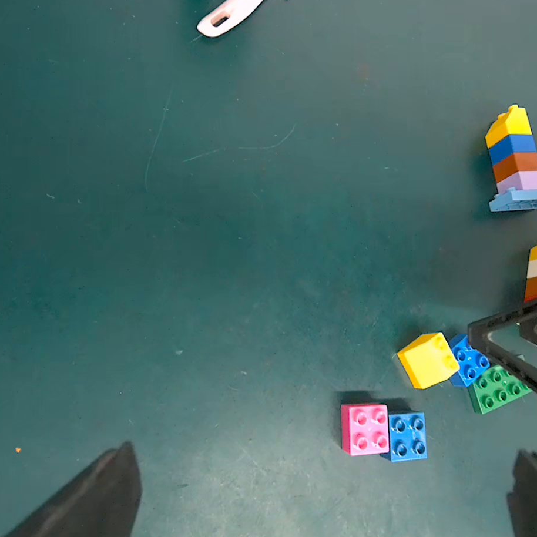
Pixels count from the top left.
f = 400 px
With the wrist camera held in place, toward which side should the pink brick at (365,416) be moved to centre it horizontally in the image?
Left.
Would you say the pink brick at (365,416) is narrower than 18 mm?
No.
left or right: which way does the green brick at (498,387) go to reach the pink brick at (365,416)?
Left.
